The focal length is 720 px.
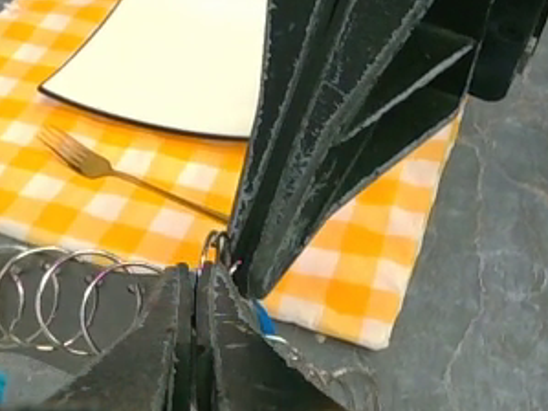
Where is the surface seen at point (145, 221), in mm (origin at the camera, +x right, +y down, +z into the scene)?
(-90, 11, 499)

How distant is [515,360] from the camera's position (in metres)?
0.440

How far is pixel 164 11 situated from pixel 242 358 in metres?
0.611

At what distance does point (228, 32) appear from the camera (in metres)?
0.646

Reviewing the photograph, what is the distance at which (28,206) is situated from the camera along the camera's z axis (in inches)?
19.73

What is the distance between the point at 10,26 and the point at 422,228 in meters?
0.432

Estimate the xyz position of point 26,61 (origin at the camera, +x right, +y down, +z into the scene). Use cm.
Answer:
(-22.4, -13.0, 63.0)

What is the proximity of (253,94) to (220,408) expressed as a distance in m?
0.516

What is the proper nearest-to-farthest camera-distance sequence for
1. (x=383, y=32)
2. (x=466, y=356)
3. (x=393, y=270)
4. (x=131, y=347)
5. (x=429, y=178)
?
(x=131, y=347) → (x=383, y=32) → (x=466, y=356) → (x=393, y=270) → (x=429, y=178)

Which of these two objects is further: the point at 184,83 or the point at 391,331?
the point at 184,83

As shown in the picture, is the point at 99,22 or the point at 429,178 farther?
the point at 99,22

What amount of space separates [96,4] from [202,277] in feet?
2.023

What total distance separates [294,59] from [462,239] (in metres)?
0.379

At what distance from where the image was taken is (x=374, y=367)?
432mm

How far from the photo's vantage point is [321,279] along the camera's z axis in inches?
18.35

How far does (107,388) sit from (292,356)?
35.5 centimetres

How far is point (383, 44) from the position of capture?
0.142 meters

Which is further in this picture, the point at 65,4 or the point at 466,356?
the point at 65,4

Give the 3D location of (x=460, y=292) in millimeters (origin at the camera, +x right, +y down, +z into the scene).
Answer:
(118, 55, 472)

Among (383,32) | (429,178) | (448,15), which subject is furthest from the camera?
(429,178)

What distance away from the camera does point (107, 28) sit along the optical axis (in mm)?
645

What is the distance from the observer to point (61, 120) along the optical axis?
57.0cm

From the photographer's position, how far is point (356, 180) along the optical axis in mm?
185
